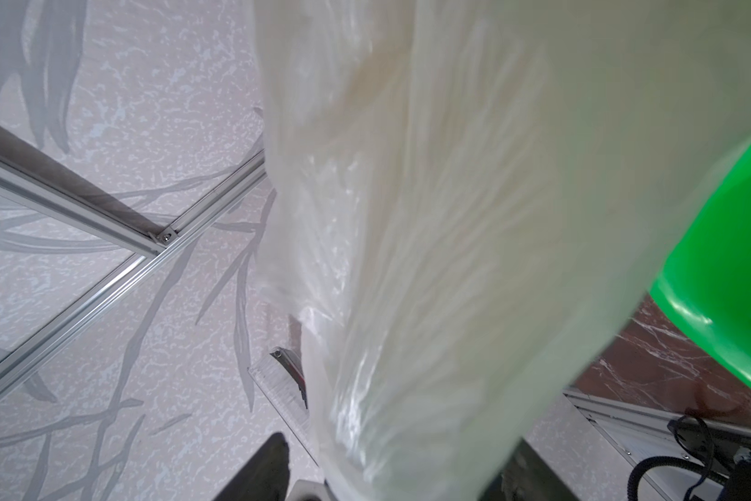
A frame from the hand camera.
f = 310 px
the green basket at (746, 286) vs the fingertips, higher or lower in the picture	higher
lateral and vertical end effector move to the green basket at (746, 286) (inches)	right 6, up 1
